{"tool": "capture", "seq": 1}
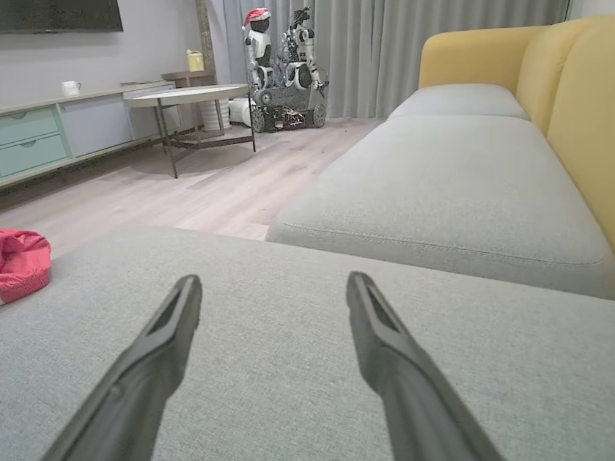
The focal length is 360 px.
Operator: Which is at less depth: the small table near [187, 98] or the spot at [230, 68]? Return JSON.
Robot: {"value": "small table near [187, 98]"}
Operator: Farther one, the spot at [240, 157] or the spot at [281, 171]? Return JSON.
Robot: {"value": "spot at [240, 157]"}
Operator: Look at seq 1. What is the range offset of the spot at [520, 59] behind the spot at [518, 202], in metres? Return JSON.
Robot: {"value_m": 1.7}
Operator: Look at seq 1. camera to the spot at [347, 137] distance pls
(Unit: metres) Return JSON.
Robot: {"value_m": 2.9}
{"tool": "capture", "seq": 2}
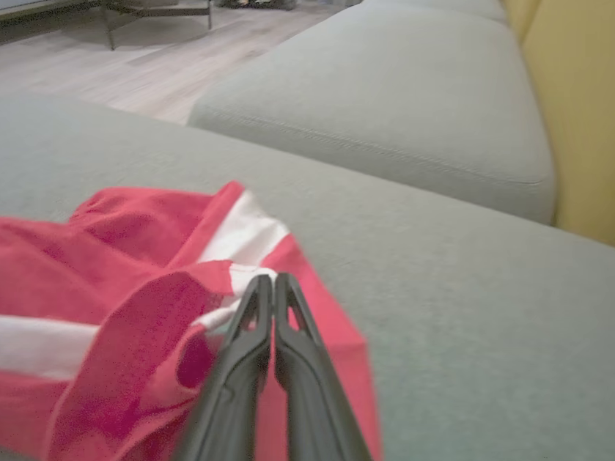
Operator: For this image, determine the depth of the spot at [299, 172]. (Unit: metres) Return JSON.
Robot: {"value_m": 0.3}
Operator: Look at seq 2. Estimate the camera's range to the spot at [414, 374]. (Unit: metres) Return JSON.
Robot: {"value_m": 0.2}
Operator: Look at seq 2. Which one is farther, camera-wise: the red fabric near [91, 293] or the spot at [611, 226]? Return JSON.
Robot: {"value": "spot at [611, 226]"}
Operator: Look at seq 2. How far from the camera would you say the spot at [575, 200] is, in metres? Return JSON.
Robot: {"value_m": 0.5}
